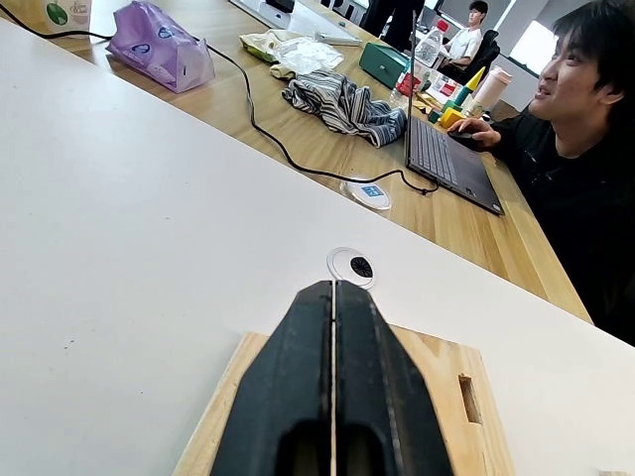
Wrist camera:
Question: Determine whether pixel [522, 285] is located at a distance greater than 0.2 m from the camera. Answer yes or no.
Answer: Yes

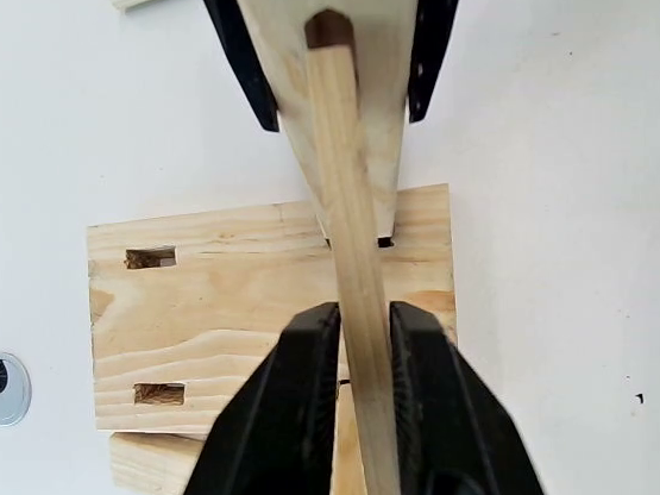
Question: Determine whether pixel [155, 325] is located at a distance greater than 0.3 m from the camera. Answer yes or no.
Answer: No

